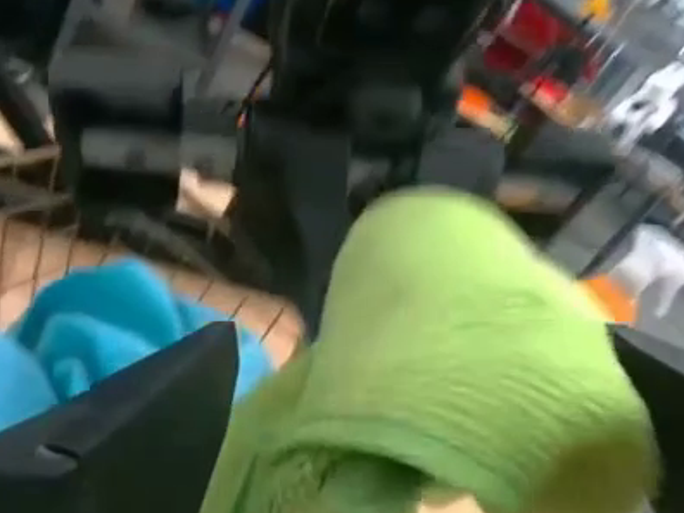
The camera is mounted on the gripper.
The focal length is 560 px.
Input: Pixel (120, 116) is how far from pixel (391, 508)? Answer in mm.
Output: 138mm
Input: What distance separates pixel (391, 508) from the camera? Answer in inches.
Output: 3.6in
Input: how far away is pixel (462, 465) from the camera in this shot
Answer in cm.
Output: 8.0cm
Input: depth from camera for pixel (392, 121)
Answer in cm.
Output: 18.2cm
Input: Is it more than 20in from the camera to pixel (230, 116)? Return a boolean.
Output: false
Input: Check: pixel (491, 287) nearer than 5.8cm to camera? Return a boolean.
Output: false
